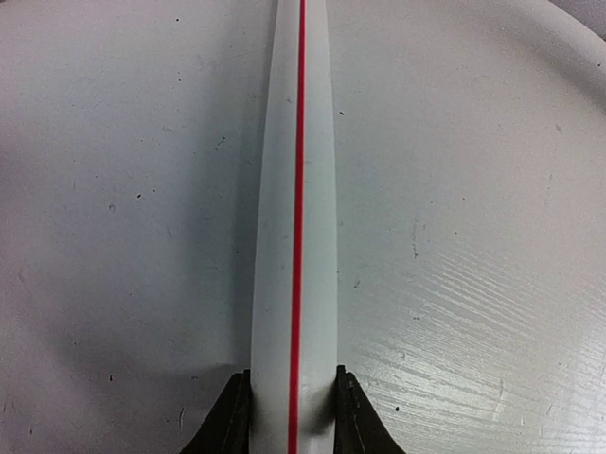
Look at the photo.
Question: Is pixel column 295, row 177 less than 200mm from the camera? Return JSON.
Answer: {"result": true}

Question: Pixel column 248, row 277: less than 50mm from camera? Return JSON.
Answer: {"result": false}

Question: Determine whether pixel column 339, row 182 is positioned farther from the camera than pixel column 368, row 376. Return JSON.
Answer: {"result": true}

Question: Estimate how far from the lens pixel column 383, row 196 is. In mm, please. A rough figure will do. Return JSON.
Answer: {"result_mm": 121}

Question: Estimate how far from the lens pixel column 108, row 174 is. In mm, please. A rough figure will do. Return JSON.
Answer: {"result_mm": 122}

